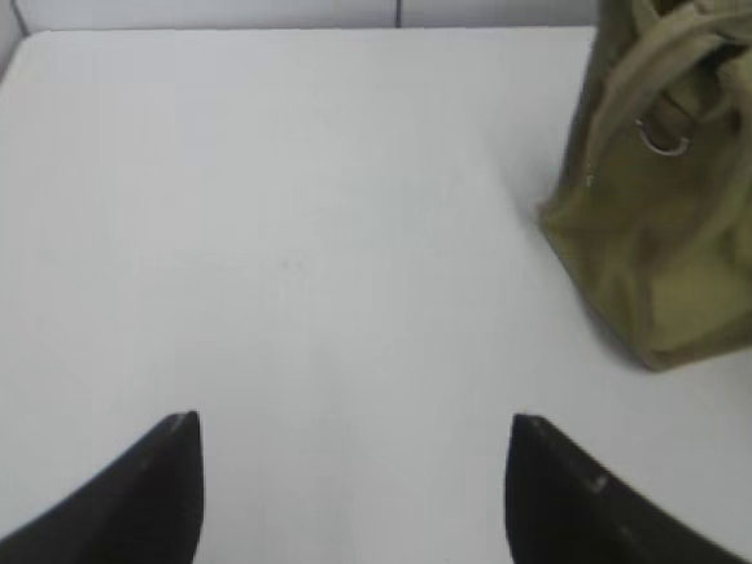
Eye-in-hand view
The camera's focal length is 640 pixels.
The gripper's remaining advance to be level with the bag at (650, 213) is 29 cm.
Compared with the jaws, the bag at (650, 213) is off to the right.
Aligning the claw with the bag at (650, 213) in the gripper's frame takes 19 cm right and 3 cm down.
